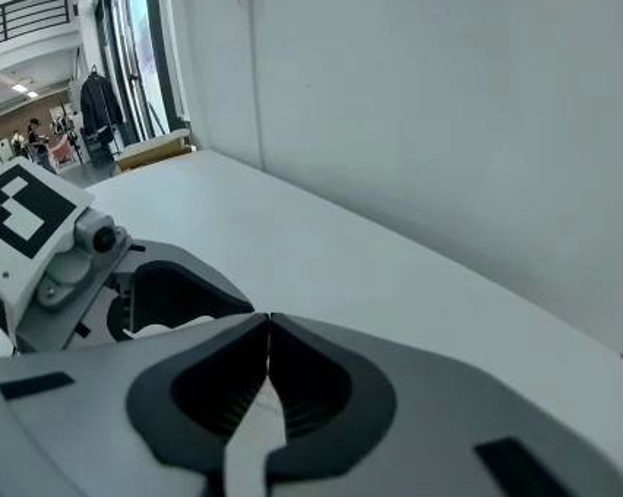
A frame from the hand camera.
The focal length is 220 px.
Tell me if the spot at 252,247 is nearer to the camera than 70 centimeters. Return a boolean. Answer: true
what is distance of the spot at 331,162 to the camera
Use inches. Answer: Close to 18 inches.
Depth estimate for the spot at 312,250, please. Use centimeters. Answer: I'd estimate 32 centimeters.
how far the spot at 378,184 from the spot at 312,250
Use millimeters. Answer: 200 millimeters or so.
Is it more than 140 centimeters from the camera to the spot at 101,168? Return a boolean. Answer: true
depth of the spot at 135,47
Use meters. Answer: Around 1.08 meters.
